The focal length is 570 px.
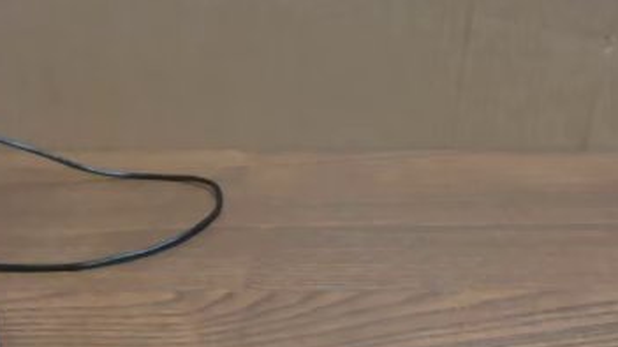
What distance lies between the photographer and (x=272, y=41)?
58.1 centimetres

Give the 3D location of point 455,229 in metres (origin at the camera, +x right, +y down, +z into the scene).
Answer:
(0.122, 0.047, 0.472)

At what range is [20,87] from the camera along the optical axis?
0.595m

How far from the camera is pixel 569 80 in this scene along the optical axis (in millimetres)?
599

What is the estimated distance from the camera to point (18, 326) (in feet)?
1.183

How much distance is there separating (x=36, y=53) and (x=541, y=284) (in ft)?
1.683

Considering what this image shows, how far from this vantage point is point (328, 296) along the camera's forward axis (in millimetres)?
389

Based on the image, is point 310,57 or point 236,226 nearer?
point 236,226

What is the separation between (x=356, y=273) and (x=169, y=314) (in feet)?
0.442

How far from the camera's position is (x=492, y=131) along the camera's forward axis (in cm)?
61.9

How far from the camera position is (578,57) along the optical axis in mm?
589

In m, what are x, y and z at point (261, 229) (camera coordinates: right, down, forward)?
(-0.039, 0.047, 0.472)

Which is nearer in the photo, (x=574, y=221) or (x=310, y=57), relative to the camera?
(x=574, y=221)

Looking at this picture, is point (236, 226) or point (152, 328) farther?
point (236, 226)

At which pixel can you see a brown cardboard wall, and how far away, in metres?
(317,18), 0.573 metres

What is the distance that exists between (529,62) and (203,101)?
33.6 cm

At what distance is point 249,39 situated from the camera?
58.0cm

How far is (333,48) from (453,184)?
0.589 ft
